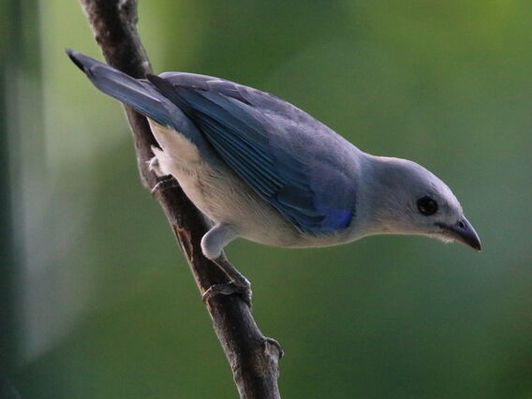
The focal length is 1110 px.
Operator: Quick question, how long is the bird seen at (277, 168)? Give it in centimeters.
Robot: Around 15.8 centimeters
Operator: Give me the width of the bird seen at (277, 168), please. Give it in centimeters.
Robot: Around 6.4 centimeters
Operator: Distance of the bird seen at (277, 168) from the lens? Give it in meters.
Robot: Around 0.385 meters
